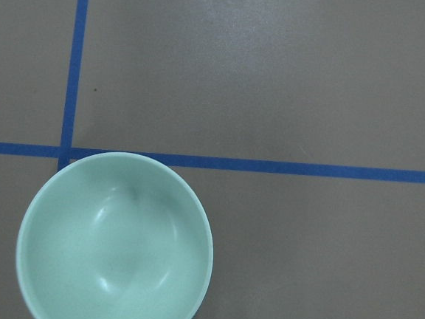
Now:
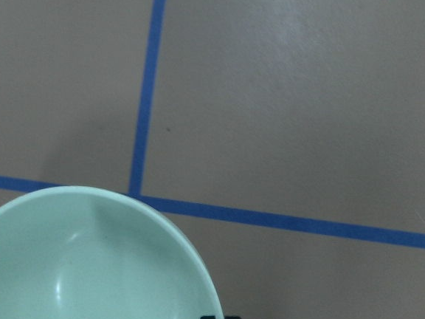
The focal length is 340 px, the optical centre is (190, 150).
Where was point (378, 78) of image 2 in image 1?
[268, 39]
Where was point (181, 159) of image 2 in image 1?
[106, 114]
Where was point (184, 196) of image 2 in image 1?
[110, 146]
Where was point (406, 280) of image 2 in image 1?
[292, 201]
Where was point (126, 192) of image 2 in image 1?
[59, 146]
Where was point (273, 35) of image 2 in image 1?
[181, 5]
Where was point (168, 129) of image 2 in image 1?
[94, 89]
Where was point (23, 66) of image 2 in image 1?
out of view
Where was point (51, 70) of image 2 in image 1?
out of view
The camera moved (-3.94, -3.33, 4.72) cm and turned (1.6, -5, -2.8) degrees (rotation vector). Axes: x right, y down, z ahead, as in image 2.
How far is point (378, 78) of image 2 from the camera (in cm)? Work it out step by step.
Match in image 1: (268, 39)
Lens distortion: small
Without the rotation = (268, 39) rotated by (-1.6, 5, 2.8) degrees = (304, 52)
Shift in x = 304 - 378 = -74 px
Pixels from centre = 304 - 190 = 114 px
Depth = (focal length · move right - pixels from centre · move ahead) / shift = (340 · (-3.94) - 114 · 4.72) / (-74) = (-1339.6 - 538.08) / (-74) = -1877.68 / (-74) = 25.4 cm
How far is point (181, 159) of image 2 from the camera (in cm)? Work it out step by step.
Match in image 1: (106, 114)
Lens distortion: small
Without the rotation = (106, 114) rotated by (-1.6, 5, 2.8) degrees = (139, 121)
Shift in x = 139 - 181 = -42 px
Pixels from centre = 139 - 190 = -51 px
Depth = (focal length · move right - pixels from centre · move ahead) / shift = (340 · (-3.94) - (-51) · 4.72) / (-42) = (-1339.6 - (-240.72)) / (-42) = -1098.88 / (-42) = 26.2 cm
